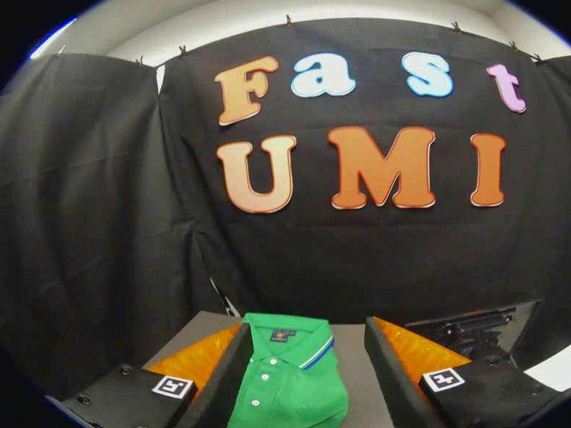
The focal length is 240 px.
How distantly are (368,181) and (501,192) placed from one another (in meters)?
0.580

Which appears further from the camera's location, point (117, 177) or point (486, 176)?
point (117, 177)

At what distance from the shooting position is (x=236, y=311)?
1.179m

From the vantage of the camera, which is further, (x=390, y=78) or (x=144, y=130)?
(x=144, y=130)

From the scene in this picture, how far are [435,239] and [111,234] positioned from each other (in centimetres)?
126.9

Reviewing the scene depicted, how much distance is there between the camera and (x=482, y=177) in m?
0.682

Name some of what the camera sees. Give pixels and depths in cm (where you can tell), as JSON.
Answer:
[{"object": "grey table", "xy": [355, 366], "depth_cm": 27.4}, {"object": "folded green polo shirt", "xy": [285, 402]}, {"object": "white sheet", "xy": [566, 366]}]

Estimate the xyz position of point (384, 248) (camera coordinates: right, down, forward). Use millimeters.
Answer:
(384, 152, 867)

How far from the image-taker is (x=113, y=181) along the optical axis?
778 mm

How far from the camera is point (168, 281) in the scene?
0.926 m

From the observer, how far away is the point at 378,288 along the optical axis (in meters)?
0.905

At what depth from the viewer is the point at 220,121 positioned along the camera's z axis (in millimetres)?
960

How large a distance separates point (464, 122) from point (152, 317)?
1572 mm

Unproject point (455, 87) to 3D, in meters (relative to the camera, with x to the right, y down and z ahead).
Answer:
(0.650, -0.603, 0.634)

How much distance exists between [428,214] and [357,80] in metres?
0.659

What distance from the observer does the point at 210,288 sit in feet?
3.626

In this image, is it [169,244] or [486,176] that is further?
[169,244]

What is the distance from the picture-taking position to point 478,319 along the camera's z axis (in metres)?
0.314
